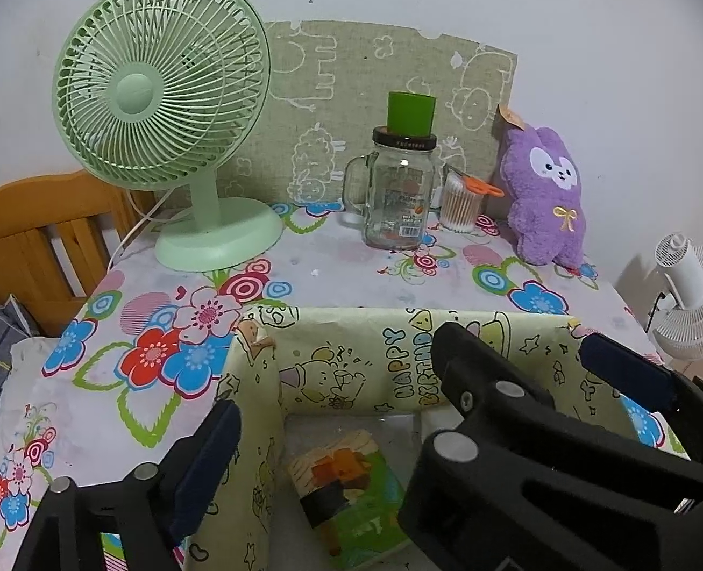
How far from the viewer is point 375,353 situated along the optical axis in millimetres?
170

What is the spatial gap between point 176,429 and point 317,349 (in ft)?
0.424

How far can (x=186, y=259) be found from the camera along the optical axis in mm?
347

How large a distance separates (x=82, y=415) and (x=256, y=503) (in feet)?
0.626

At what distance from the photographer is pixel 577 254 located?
0.392 metres

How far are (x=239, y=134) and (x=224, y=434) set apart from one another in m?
0.259

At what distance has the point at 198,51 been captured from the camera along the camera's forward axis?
0.609 feet

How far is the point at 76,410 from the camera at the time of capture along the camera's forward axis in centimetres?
18.9

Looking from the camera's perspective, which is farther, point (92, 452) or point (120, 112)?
point (120, 112)

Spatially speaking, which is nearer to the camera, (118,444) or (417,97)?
(118,444)

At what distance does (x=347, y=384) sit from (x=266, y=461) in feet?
0.208

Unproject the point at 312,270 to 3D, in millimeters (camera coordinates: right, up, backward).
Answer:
(-42, 16, -356)

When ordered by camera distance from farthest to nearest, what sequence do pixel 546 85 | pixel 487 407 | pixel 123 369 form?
1. pixel 546 85
2. pixel 123 369
3. pixel 487 407

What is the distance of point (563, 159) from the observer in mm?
393

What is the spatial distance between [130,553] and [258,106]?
0.299 metres

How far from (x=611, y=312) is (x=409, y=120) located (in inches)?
13.56

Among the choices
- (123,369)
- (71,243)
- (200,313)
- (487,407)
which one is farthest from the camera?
(71,243)

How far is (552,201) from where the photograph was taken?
375 millimetres

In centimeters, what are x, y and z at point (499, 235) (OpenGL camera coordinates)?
(21.9, 7.7, -45.4)

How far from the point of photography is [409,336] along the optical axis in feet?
0.544

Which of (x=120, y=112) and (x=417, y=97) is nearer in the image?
(x=120, y=112)

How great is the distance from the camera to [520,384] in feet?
0.236

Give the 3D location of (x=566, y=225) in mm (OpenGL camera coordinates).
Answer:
(290, 88, -376)
